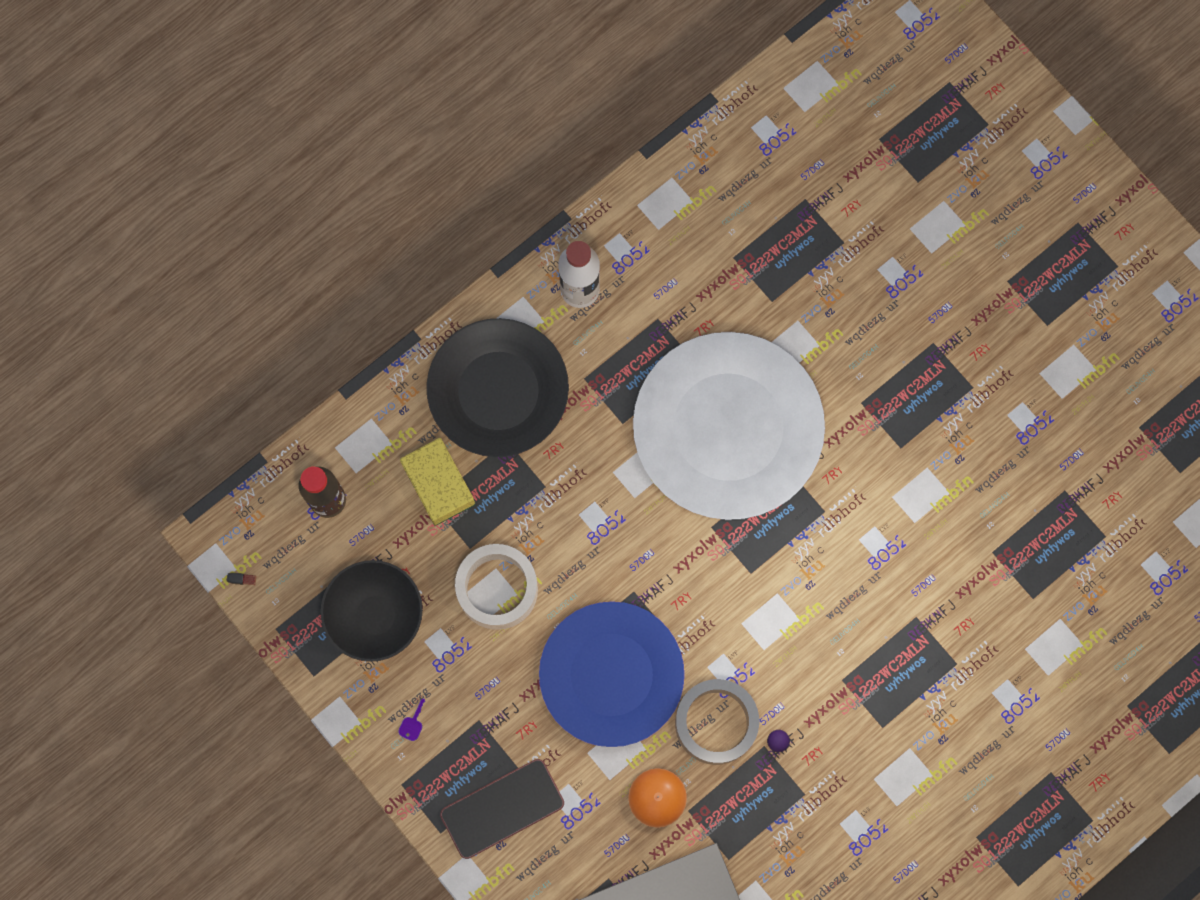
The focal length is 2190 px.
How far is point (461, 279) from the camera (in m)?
3.550
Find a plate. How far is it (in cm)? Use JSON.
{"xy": [497, 387], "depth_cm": 278.4}
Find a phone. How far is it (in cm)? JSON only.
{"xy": [502, 808], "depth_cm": 267.6}
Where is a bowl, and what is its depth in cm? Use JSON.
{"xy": [371, 610], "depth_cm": 272.8}
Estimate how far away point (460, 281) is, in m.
3.550
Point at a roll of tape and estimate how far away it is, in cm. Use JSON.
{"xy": [731, 692], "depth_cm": 266.3}
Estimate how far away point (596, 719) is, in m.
2.698
